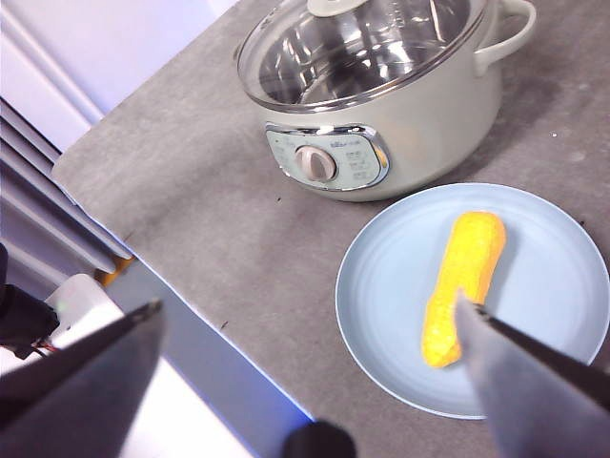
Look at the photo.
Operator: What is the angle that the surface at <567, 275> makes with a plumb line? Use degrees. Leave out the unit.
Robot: 77
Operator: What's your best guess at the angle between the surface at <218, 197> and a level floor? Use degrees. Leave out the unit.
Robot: 0
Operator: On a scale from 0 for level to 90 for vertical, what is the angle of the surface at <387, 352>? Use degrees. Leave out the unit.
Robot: 11
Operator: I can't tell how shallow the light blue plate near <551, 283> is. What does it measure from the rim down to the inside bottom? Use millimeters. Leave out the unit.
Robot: 18
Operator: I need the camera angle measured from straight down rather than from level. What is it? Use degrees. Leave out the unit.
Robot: 43
